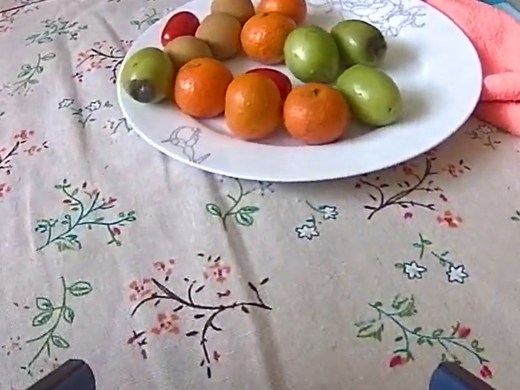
- If the white plate at <433, 65> were pushed directly toward the centre of the photo, which way would it move in the image, right or left? Answer in JSON.
- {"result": "left"}
- Cropping steadily from the left border, which object starts losing pixels first: the tan round fruit at <220, 30> or the orange at <314, 110>? Answer in JSON.
- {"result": "the tan round fruit"}
- If the photo is cropped starting at the upper edge, would the orange at <314, 110> be removed before the tan round fruit at <220, 30>? Answer in JSON.
- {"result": "no"}
- After a horizontal mirror of the image, is the orange at <314, 110> found to the right or left of the tan round fruit at <220, 30>? Answer in JSON.
- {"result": "left"}
